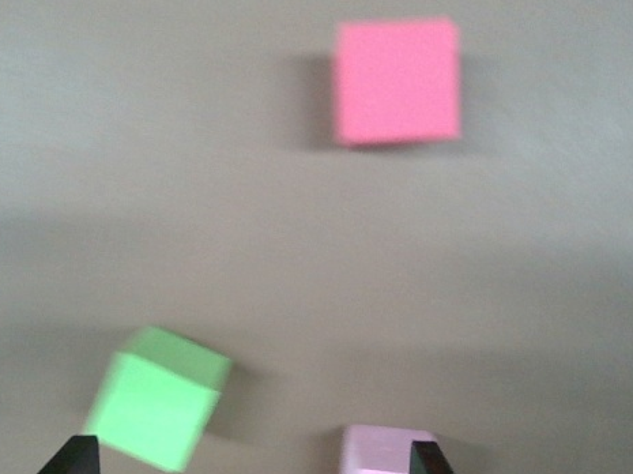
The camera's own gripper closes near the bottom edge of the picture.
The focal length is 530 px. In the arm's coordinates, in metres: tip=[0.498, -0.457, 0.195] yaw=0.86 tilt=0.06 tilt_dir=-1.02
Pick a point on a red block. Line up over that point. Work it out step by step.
Red block: at (398, 82)
Where the gripper would land: (279, 313)
Offset right in the picture ≈ 0.069 m
Offset up in the picture ≈ 0.142 m
Picture right, in the arm's axes = (cos(yaw), sin(yaw)) = (cos(0.86), sin(0.86)) = (0.652, 0.758)
Picture up, in the arm's axes = (-sin(yaw), cos(yaw)) = (-0.758, 0.652)
Move = offset right × picture right + offset up × picture up = 0.069 × (0.652, 0.758) + 0.142 × (-0.758, 0.652) = (-0.063, 0.145) m
Target = tip + move = (0.498, -0.457) + (-0.063, 0.145) = (0.435, -0.312) m
Length of the move = √((-0.063)² + 0.145²) = 0.158 m
Lined up already (within 0.02 m)? 0.158 ≥ 0.02, so no
